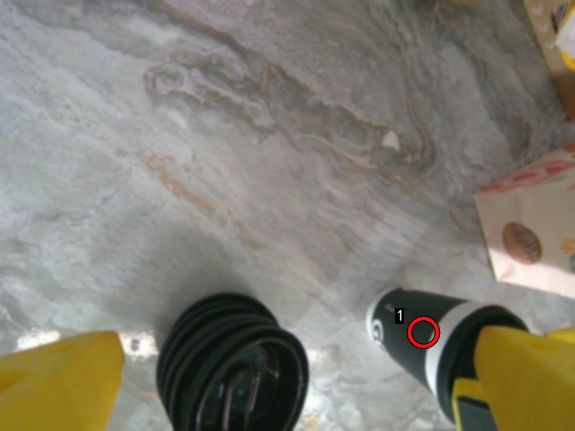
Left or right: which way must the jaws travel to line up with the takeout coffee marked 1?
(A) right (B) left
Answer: (A)
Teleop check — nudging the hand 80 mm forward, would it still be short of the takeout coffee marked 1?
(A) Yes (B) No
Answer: (A)
